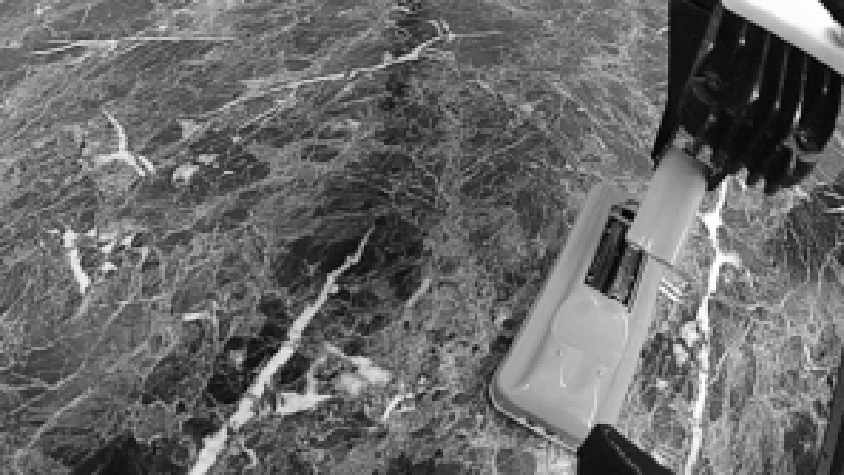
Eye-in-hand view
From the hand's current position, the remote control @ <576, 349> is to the right.
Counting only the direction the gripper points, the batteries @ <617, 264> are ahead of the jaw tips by 106 millimetres.
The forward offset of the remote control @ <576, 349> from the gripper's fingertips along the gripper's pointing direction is 69 millimetres.
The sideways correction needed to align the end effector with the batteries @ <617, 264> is 109 millimetres right.
